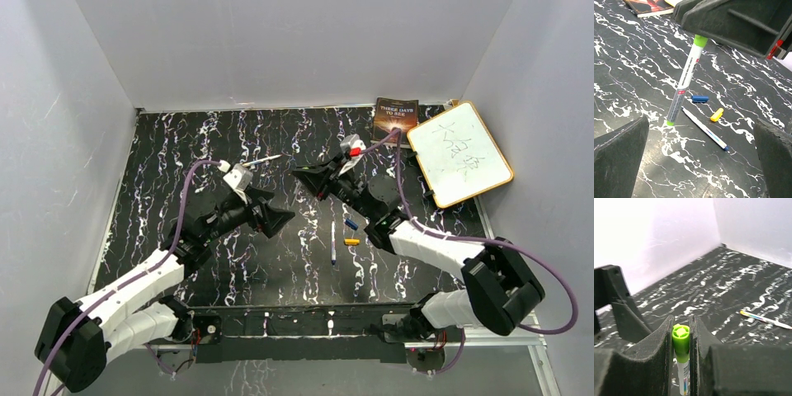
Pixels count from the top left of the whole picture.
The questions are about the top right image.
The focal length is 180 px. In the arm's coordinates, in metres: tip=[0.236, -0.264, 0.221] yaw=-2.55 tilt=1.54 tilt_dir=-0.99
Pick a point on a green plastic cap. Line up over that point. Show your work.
Green plastic cap: at (699, 40)
Where the gripper would land: (658, 181)
Error right in the picture ≈ -0.016 m (measured parallel to the ground, though from here the point appears right of the landing spot)
Error up in the picture ≈ 0.051 m
Picture right, in the arm's axes = (cos(yaw), sin(yaw)) = (cos(-2.55), sin(-2.55)) = (-0.830, -0.558)
Picture up, in the arm's axes = (-sin(yaw), cos(yaw)) = (0.558, -0.830)
Move = error right × picture right + error up × picture up = -0.016 × (-0.830, -0.558) + 0.051 × (0.558, -0.830) = (0.042, -0.033) m
New position = tip + move = (0.236, -0.264) + (0.042, -0.033) = (0.278, -0.297) m
Distance to move = √(0.042² + (-0.033)²) = 0.053 m
Lined up to begin with (within 0.02 m)? 0.053 ≥ 0.02, so no
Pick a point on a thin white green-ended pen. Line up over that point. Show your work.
Thin white green-ended pen: at (684, 84)
Where the gripper would land: (658, 181)
Error right in the picture ≈ -0.016 m (measured parallel to the ground, though from here the point appears right of the landing spot)
Error up in the picture ≈ 0.041 m
Picture right, in the arm's axes = (cos(yaw), sin(yaw)) = (cos(-2.55), sin(-2.55)) = (-0.830, -0.558)
Picture up, in the arm's axes = (-sin(yaw), cos(yaw)) = (0.558, -0.830)
Move = error right × picture right + error up × picture up = -0.016 × (-0.830, -0.558) + 0.041 × (0.558, -0.830) = (0.036, -0.025) m
New position = tip + move = (0.236, -0.264) + (0.036, -0.025) = (0.272, -0.289) m
Distance to move = √(0.036² + (-0.025)²) = 0.044 m
Lined up to begin with (within 0.02 m)? 0.044 ≥ 0.02, so no
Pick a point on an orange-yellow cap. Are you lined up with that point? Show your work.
Orange-yellow cap: at (717, 115)
Where the gripper would land: (658, 181)
Error right in the picture ≈ 0.110 m
Error up in the picture ≈ 0.150 m
Picture right, in the arm's axes = (cos(yaw), sin(yaw)) = (cos(-2.55), sin(-2.55)) = (-0.830, -0.558)
Picture up, in the arm's axes = (-sin(yaw), cos(yaw)) = (0.558, -0.830)
Move = error right × picture right + error up × picture up = 0.110 × (-0.830, -0.558) + 0.150 × (0.558, -0.830) = (-0.008, -0.186) m
New position = tip + move = (0.236, -0.264) + (-0.008, -0.186) = (0.228, -0.450) m
Distance to move = √((-0.008)² + (-0.186)²) = 0.186 m
Lined up (within 0.02 m)? 0.186 ≥ 0.02, so no
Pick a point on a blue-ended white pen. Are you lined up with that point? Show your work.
Blue-ended white pen: at (703, 129)
Where the gripper would land: (658, 181)
Error right in the picture ≈ 0.080 m
Error up in the picture ≈ 0.112 m
Picture right, in the arm's axes = (cos(yaw), sin(yaw)) = (cos(-2.55), sin(-2.55)) = (-0.830, -0.558)
Picture up, in the arm's axes = (-sin(yaw), cos(yaw)) = (0.558, -0.830)
Move = error right × picture right + error up × picture up = 0.080 × (-0.830, -0.558) + 0.112 × (0.558, -0.830) = (-0.004, -0.138) m
New position = tip + move = (0.236, -0.264) + (-0.004, -0.138) = (0.232, -0.402) m
Distance to move = √((-0.004)² + (-0.138)²) = 0.138 m
Lined up (within 0.02 m)? 0.138 ≥ 0.02, so no
